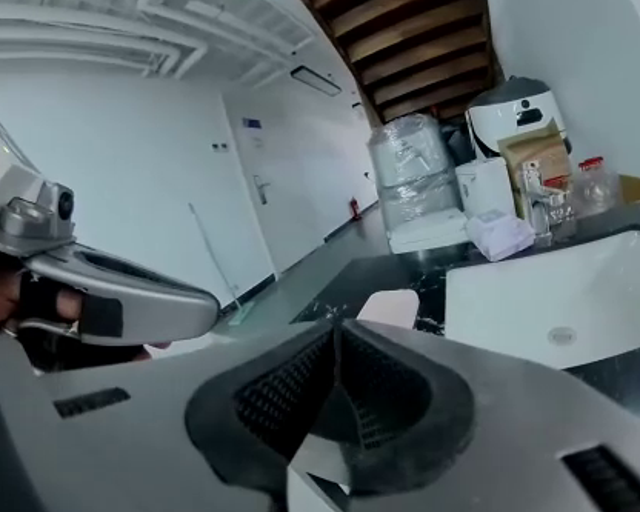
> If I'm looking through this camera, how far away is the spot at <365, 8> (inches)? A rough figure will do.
Somewhere near 43 inches.
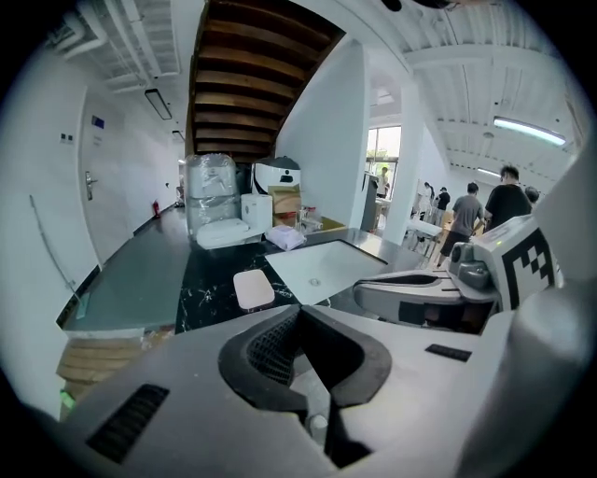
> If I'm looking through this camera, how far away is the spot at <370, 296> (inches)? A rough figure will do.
Somewhere near 5 inches.
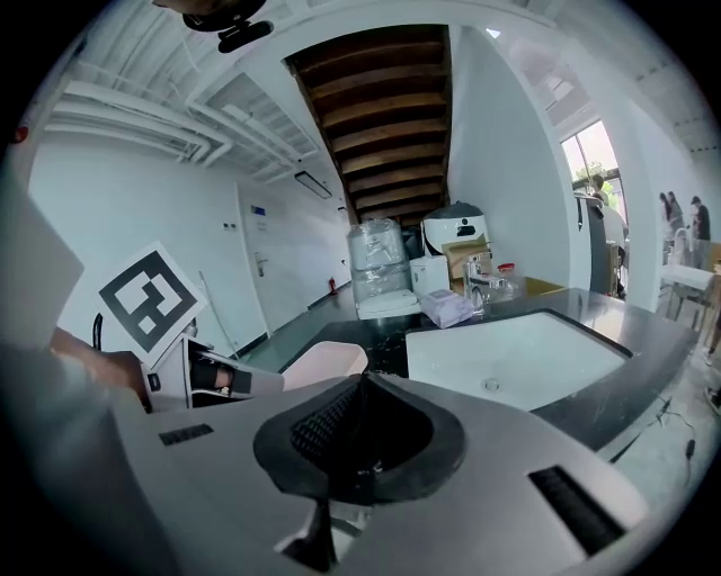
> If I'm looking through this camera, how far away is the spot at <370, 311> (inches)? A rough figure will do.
Somewhere near 46 inches.
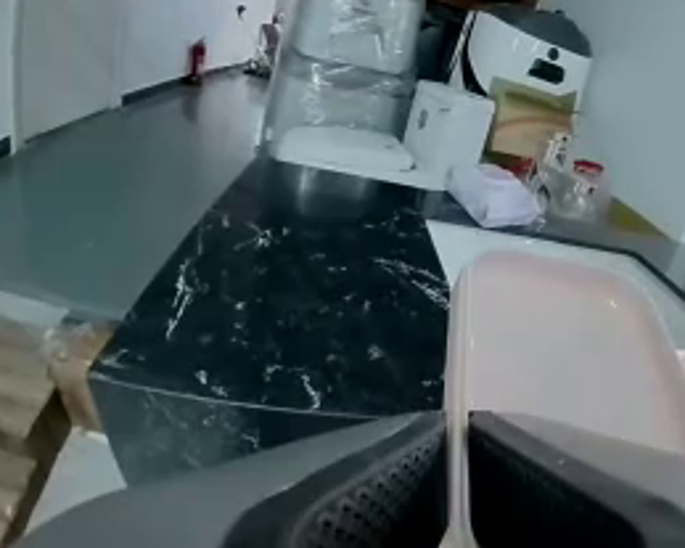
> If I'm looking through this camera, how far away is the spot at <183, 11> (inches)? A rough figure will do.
Somewhere near 119 inches.
